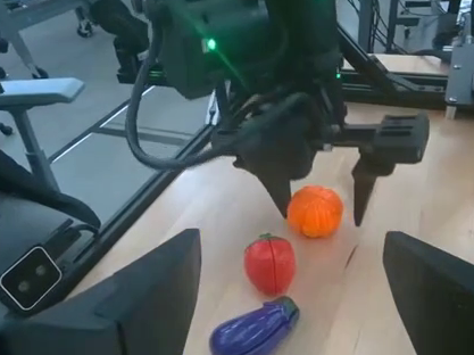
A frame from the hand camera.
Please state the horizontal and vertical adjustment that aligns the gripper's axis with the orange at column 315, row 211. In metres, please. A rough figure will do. right by 0.04; down by 0.08
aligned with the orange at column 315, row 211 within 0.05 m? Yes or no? no
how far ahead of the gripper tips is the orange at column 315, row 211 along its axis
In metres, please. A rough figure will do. 0.22
